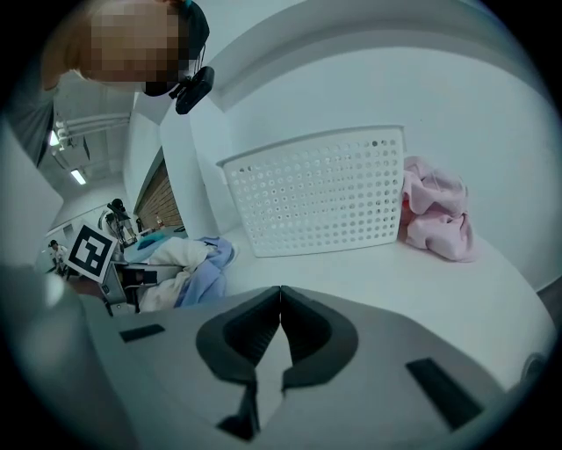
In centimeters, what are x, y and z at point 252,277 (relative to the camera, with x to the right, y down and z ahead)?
(-5.3, 10.3, 23.6)

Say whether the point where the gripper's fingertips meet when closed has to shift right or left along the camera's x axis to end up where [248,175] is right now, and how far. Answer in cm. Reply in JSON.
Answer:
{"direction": "left", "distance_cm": 4.7}

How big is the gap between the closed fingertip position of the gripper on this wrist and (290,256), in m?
0.166

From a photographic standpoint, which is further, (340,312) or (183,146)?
(183,146)

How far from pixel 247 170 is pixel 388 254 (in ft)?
0.930

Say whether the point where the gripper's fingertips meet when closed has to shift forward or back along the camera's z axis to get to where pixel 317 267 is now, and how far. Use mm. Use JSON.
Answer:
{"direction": "forward", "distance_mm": 113}

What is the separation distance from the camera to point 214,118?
48.0 centimetres

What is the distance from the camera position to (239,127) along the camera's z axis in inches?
20.30

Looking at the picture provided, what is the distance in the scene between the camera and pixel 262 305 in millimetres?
79

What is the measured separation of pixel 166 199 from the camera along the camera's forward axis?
1.216 metres

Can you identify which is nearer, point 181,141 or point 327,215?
point 327,215

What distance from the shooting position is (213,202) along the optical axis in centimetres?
50.1

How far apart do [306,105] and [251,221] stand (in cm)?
44.7

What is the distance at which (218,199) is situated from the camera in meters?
0.518

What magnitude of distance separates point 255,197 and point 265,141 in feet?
1.261

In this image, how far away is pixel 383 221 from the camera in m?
0.201

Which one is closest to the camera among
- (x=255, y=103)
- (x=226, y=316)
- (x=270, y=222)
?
(x=226, y=316)

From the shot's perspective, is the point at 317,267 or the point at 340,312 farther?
the point at 317,267

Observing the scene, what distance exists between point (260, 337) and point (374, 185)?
0.783ft

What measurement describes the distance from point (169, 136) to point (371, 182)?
89.2 cm

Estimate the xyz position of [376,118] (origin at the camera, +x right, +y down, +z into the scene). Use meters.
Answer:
(0.294, -0.322, 0.292)

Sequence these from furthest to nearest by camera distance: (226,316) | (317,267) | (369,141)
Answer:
1. (317,267)
2. (369,141)
3. (226,316)

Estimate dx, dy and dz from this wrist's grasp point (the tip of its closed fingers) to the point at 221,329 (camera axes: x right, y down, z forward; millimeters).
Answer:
(-22, -1, -55)

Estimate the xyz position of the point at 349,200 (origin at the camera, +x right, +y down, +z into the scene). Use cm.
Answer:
(11.0, -3.5, 20.0)

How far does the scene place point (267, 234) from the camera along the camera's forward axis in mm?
256

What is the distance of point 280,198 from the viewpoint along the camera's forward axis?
22.1cm

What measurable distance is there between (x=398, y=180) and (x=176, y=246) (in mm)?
394
